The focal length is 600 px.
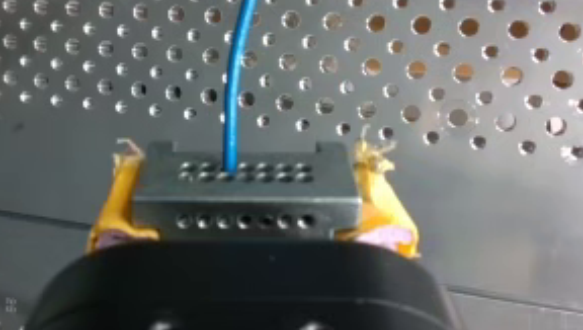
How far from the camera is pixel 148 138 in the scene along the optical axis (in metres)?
0.318

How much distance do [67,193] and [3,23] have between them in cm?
10.2

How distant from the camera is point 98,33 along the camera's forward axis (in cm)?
31.4

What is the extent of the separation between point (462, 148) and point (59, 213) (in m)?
0.220

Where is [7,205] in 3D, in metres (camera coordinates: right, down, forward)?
(-0.167, 0.024, 0.346)

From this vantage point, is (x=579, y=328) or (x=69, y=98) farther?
(x=69, y=98)

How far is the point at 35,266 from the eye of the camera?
1.143ft

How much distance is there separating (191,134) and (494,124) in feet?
0.479

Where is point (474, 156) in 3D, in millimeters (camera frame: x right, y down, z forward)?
(82, -4, 282)

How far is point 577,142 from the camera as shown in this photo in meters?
0.271

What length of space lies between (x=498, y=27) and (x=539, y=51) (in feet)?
0.066

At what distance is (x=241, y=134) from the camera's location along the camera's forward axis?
30.5 cm

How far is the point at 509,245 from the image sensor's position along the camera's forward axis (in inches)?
11.22

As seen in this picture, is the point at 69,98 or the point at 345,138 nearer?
the point at 345,138

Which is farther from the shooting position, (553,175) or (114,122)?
(114,122)

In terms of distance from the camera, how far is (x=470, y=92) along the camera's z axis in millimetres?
277

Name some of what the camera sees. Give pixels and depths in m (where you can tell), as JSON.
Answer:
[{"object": "perforated bench", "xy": [472, 15], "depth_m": 0.271}, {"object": "black housing", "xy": [241, 318]}]

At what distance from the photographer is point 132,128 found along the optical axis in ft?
1.046
